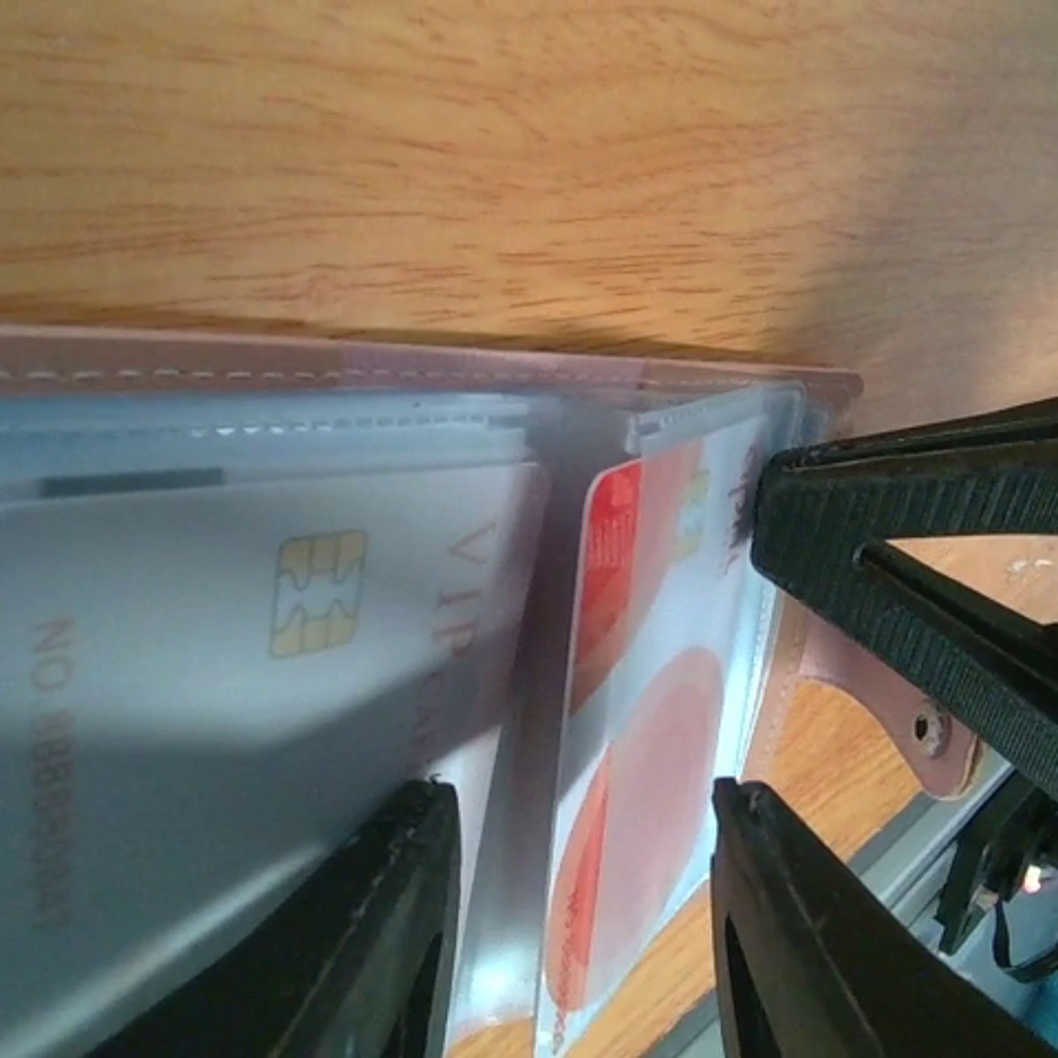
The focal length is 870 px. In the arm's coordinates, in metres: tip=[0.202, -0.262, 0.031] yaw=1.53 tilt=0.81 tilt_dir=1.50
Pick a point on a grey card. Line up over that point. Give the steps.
Grey card: pixel (212, 706)
Going straight down, the gripper lands at: (503, 766)
Error right in the picture ≈ -0.031 m
Error up in the picture ≈ 0.026 m
Picture right, in the arm's axes = (cos(yaw), sin(yaw)) = (cos(1.53), sin(1.53)) = (0.041, 0.999)
Picture up, in the arm's axes = (-sin(yaw), cos(yaw)) = (-0.999, 0.041)
Move = error right × picture right + error up × picture up = -0.031 × (0.041, 0.999) + 0.026 × (-0.999, 0.041) = (-0.027, -0.030) m
New position = tip + move = (0.202, -0.262) + (-0.027, -0.030) = (0.175, -0.292) m
Distance to move = √((-0.027)² + (-0.030)²) = 0.040 m
Lined up before moving (within 0.02 m)? 0.040 ≥ 0.02, so no
